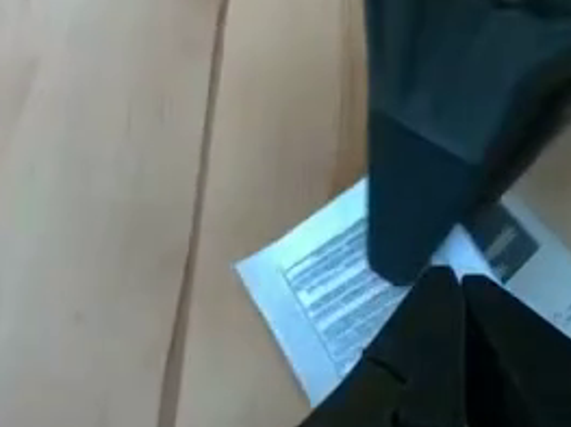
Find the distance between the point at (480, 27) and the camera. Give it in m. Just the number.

0.129

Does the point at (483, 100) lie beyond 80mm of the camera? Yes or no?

Yes.

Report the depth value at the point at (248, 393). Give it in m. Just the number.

0.163

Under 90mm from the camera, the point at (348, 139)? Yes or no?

No.

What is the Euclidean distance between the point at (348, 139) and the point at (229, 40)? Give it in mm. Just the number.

43

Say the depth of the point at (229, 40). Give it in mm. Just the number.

198

